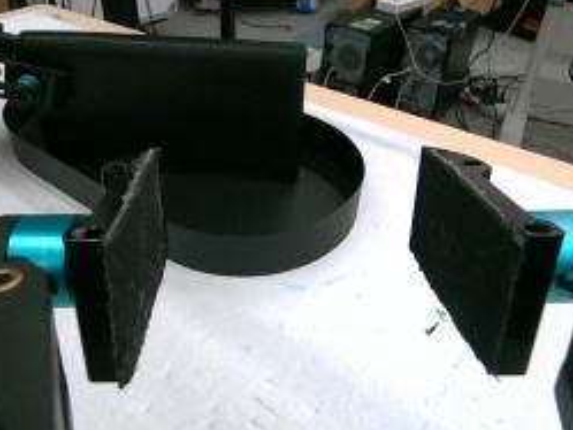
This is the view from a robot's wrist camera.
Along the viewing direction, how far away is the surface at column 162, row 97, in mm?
323
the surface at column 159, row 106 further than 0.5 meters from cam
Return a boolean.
false
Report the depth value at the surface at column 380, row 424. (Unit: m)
0.216
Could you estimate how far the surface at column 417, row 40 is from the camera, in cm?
162.2
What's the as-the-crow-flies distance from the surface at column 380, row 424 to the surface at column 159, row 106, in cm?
23.2
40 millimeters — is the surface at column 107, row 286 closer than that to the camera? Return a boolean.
false
